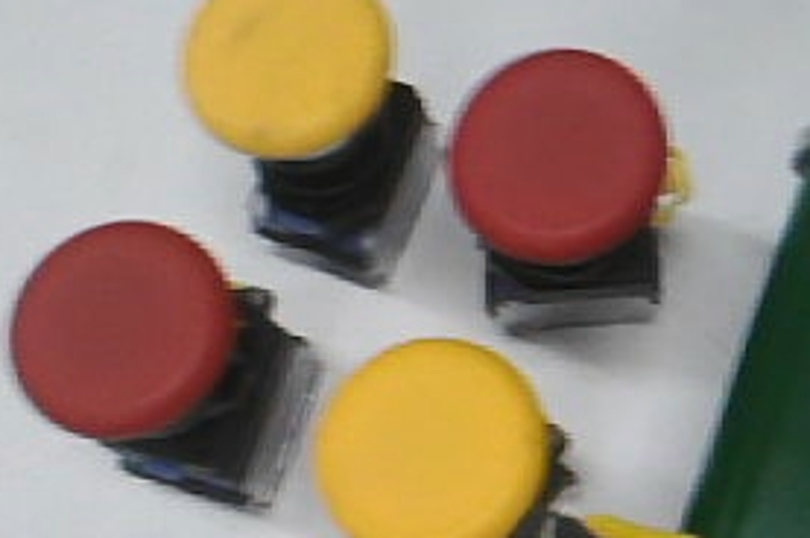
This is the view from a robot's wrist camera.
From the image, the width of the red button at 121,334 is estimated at 0.038m.
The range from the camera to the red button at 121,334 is 0.241m.
